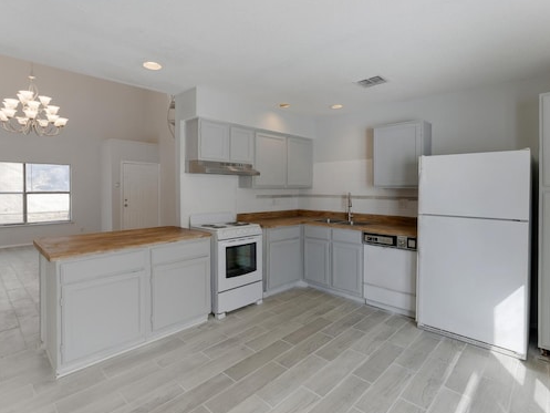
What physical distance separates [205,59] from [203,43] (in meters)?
0.29

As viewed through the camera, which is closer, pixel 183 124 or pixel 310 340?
pixel 310 340

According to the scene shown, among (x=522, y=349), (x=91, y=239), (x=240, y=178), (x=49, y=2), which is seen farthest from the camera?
(x=240, y=178)

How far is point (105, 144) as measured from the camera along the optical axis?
7768 mm

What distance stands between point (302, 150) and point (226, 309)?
8.43 ft

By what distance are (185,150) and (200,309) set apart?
5.84 feet

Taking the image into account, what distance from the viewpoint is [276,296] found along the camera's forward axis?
3.88 meters

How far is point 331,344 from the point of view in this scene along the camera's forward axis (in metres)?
2.67

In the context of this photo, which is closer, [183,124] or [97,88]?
[183,124]

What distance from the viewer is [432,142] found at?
11.5 feet

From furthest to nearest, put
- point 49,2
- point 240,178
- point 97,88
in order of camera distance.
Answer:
point 97,88, point 240,178, point 49,2

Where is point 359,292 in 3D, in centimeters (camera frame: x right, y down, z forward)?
(101, 102, 353)

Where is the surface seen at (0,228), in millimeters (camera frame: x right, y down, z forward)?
(-5835, 466, 7020)

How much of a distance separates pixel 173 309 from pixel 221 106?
2.25 metres

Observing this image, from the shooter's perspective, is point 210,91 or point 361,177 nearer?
point 210,91

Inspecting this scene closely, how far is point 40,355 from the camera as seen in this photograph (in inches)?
105

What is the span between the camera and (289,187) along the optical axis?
14.8 ft

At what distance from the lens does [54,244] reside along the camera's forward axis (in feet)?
8.78

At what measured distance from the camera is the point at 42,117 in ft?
24.8

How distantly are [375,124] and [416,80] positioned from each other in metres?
1.09

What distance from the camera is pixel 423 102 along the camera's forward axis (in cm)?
357

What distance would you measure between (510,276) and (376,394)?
147 cm

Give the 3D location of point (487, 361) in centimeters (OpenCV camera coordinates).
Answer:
(171, 124, 232)
